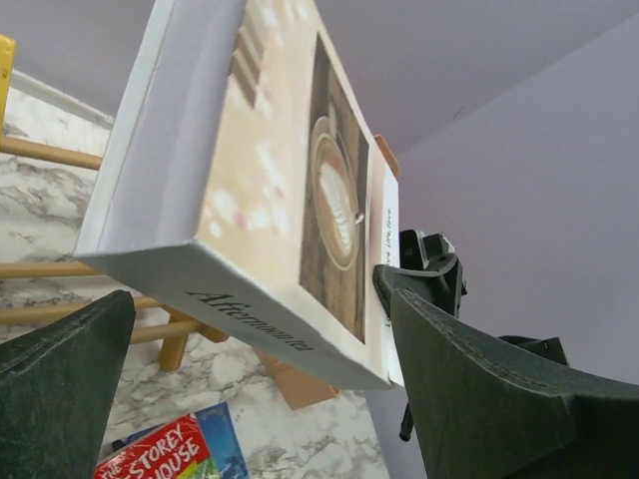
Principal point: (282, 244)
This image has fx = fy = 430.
Find x, y, z, in cm, such that the blue book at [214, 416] is at the fingertip point plus (x, y, z) along the camera axes x right, y up, z backward.
Answer: -7.6, -19.4, -38.3
